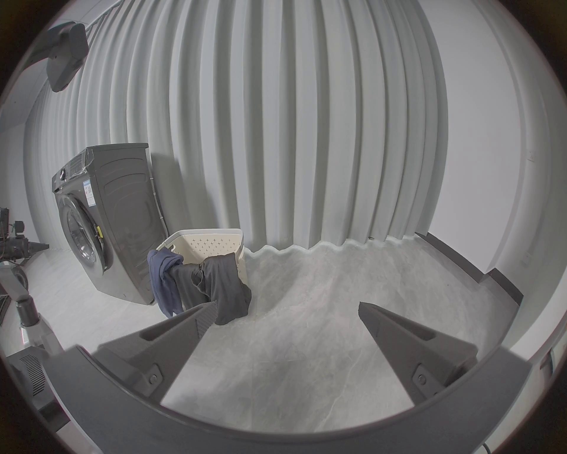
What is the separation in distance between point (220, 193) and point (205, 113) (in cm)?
50.6

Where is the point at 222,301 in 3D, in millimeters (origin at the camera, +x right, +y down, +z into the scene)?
(-208, 254, 473)

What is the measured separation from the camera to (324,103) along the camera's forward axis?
0.76 m

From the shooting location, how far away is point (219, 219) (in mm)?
1013

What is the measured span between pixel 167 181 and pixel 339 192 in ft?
3.82

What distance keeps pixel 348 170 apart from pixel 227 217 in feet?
2.79

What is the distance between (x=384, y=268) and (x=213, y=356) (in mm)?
1102

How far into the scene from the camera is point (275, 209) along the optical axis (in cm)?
101.5

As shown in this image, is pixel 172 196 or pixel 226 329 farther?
pixel 172 196

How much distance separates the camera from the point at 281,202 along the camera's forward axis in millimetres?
982

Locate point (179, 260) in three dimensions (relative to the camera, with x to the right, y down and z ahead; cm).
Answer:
(-41.2, 13.3, 52.7)

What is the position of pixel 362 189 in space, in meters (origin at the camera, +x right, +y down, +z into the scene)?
(0.563, -0.270, 1.015)

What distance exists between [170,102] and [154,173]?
479 mm

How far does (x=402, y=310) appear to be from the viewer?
24.19 inches

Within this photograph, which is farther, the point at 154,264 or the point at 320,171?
the point at 320,171

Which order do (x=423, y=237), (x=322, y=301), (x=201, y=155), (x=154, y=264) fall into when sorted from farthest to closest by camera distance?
(x=423, y=237), (x=201, y=155), (x=322, y=301), (x=154, y=264)

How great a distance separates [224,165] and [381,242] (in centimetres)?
137.7

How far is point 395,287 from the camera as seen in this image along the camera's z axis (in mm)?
765

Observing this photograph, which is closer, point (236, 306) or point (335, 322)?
point (236, 306)

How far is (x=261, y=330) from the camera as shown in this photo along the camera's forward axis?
59.6 cm

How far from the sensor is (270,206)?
1029 millimetres

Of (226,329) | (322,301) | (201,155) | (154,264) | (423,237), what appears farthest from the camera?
(423,237)

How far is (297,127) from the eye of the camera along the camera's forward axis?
84.0 centimetres
